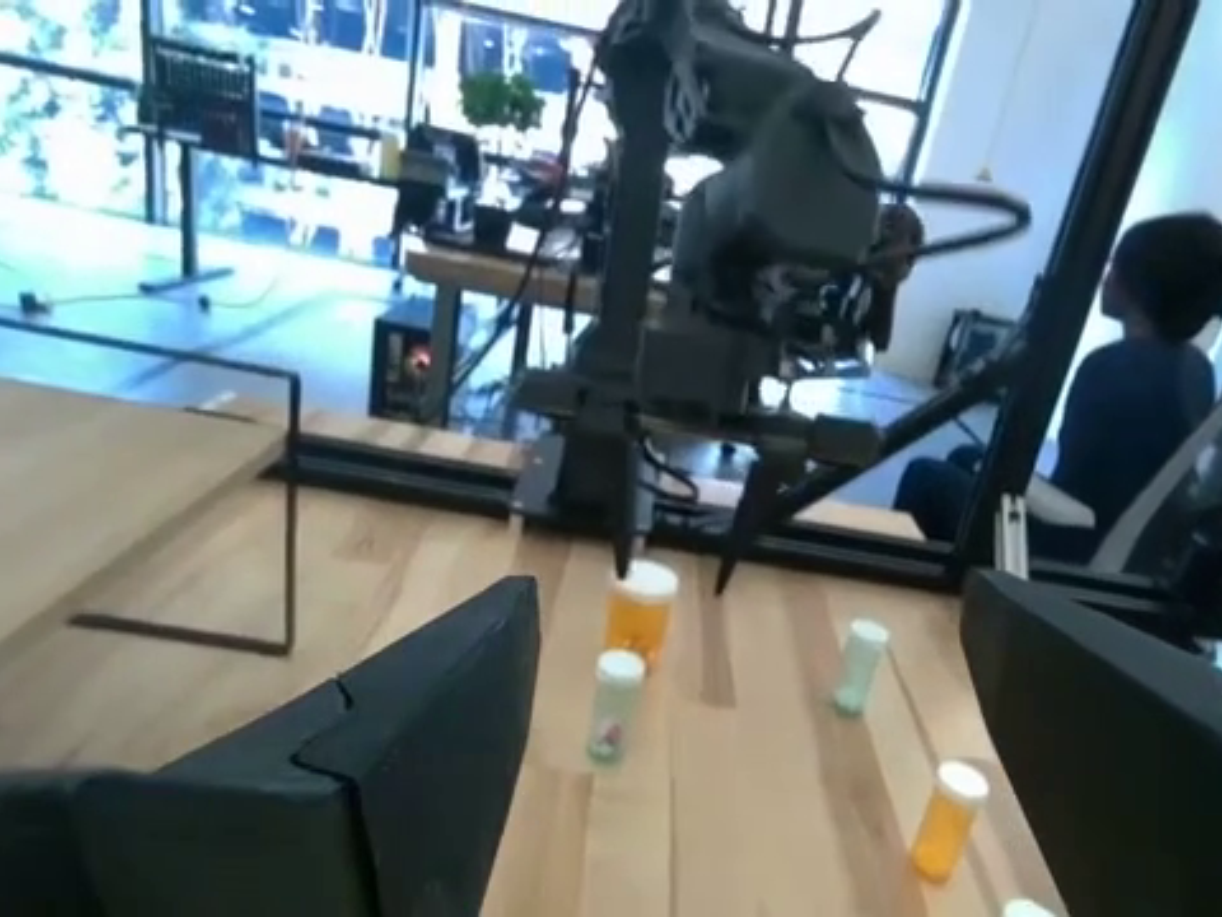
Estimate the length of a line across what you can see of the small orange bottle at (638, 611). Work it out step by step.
Physical size ≈ 4.0 cm
Edge pixels: (609, 604), (669, 619)
Size in the image = √((669 − 609)² + (619 − 604)²) = 62 px
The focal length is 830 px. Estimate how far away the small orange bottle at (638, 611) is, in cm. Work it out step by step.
Distance = focal length × physical size ÷ size in the image = 830 × 4.0 ÷ 62 = 53.5 cm
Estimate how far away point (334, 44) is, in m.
3.645
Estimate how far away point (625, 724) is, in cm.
47.5
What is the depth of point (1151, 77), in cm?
63.4
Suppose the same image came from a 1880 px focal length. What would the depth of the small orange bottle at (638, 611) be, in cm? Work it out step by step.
Distance = focal length × physical size ÷ size in the image = 1880 × 4.0 ÷ 62 = 121.3 cm
